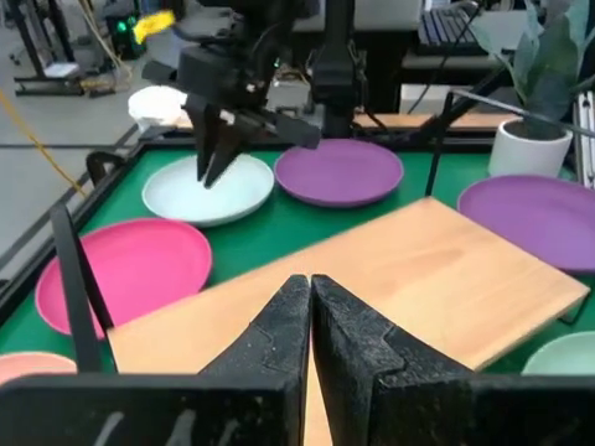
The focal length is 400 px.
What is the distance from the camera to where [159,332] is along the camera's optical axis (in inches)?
13.90

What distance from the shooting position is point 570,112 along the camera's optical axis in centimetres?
64.1

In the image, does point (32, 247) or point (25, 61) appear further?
point (25, 61)

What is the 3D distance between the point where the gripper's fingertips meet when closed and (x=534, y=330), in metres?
0.325

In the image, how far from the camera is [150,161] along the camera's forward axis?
71.4cm

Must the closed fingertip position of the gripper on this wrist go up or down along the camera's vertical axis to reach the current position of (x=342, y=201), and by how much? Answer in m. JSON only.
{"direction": "up", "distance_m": 0.049}

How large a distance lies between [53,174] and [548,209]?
8.874ft

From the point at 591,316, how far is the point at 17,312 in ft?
1.997

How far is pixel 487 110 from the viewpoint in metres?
0.859

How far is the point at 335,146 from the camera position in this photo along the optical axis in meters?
0.702

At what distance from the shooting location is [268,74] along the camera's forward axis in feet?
1.213

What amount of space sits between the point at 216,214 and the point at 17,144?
3005mm

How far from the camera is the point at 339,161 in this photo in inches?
26.53

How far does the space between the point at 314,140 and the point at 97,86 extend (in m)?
3.951

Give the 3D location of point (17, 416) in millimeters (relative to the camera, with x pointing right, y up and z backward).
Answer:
(-25, -17, -34)

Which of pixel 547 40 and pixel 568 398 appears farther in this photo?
pixel 547 40

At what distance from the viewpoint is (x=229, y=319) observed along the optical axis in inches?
14.39

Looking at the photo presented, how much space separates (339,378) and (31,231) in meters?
2.350

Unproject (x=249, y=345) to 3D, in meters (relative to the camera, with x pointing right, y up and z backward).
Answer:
(-0.008, -0.020, -0.066)

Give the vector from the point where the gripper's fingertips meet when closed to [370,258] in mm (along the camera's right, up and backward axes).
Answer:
(72, -17, -319)

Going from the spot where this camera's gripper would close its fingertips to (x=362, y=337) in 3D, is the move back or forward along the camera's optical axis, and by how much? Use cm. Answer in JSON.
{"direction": "back", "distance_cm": 4.0}

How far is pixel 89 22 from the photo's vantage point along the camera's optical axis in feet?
13.191

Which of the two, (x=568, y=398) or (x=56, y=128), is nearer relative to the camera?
(x=568, y=398)

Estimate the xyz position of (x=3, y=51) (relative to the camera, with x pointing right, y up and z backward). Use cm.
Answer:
(-329.0, 192.0, -426.8)

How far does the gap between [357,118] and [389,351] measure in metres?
0.840

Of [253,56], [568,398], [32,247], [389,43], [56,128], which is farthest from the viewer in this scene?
[56,128]

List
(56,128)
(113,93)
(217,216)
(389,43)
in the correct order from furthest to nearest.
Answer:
(113,93) > (56,128) > (389,43) > (217,216)
